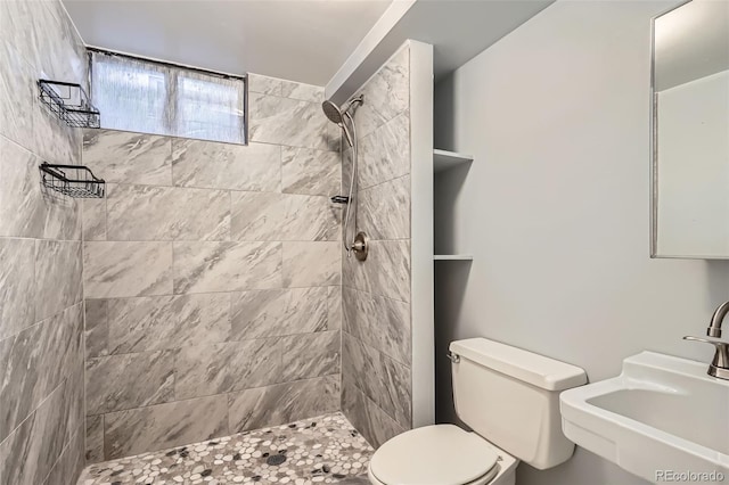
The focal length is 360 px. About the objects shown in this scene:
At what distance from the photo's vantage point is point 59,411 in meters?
1.53

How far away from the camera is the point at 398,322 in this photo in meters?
1.79

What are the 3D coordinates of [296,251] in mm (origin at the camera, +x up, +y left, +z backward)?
(-57, 455, -2424)

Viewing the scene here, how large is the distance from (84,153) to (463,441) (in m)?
2.36

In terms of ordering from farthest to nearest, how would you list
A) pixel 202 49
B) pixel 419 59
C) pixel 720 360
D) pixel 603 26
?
pixel 202 49 > pixel 419 59 > pixel 603 26 > pixel 720 360

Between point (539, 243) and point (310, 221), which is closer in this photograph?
point (539, 243)

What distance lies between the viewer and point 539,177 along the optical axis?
1.48 m

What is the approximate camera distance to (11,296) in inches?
44.6

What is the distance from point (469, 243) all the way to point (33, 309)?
6.02 feet

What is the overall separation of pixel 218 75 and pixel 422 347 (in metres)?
2.09

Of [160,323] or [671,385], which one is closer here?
[671,385]

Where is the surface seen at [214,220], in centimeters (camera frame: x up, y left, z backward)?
(14, 92, -221)

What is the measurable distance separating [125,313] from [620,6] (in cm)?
261

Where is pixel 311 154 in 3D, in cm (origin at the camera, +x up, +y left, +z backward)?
(60, 36, -247)

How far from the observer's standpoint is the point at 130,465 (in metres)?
1.96

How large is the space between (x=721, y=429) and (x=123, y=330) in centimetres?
250

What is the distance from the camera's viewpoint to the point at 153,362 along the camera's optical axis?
208 centimetres

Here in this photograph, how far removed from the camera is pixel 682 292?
1037mm

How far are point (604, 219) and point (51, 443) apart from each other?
2.25 metres

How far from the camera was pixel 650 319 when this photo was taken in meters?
1.11

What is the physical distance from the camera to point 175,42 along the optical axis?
195cm

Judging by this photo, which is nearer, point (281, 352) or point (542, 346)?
point (542, 346)

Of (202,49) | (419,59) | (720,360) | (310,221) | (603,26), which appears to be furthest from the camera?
(310,221)
